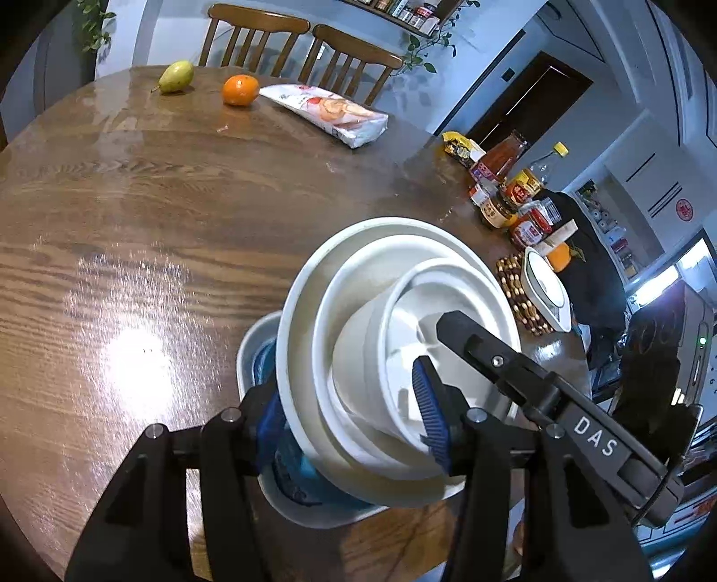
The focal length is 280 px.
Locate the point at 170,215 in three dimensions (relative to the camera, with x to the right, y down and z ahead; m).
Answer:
(-0.170, -0.070, 0.197)

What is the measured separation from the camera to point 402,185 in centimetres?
41.0

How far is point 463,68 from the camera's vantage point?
3.485ft

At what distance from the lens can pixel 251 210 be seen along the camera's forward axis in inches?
9.55

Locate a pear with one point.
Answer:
(176, 76)

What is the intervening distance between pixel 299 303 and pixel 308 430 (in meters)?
0.049

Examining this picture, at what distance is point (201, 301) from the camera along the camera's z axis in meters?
0.179

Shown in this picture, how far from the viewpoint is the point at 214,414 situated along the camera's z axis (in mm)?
146

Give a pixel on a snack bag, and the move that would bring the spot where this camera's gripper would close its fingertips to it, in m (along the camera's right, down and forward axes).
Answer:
(332, 114), offset (-0.042, -0.306, 0.224)

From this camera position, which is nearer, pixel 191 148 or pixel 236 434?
pixel 236 434

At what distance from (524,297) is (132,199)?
1.704 feet

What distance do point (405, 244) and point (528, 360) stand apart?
0.078m

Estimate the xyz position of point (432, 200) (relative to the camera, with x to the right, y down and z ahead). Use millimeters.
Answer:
(123, -156, 434)

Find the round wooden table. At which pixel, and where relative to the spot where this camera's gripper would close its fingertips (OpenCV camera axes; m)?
(179, 202), offset (-0.168, -0.120, 0.077)

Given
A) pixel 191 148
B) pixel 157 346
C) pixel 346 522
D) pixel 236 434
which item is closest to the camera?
pixel 236 434

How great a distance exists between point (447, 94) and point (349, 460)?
175.2 cm

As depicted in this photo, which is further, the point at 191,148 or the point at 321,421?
the point at 191,148

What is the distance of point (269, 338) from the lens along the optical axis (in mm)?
176

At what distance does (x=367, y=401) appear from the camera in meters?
0.100

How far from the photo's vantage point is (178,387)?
14.2 cm
